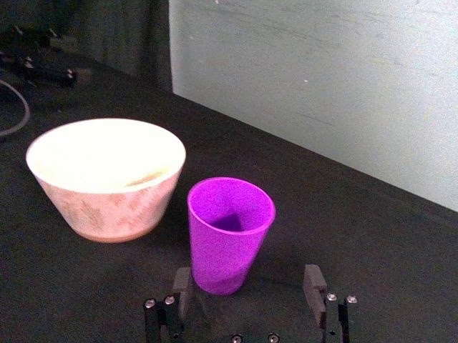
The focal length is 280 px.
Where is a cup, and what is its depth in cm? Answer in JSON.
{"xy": [229, 236], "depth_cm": 18.2}
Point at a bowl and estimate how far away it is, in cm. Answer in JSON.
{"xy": [106, 178], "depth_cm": 32.0}
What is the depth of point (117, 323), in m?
0.21
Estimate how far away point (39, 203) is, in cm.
29.8
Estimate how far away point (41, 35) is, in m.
0.38
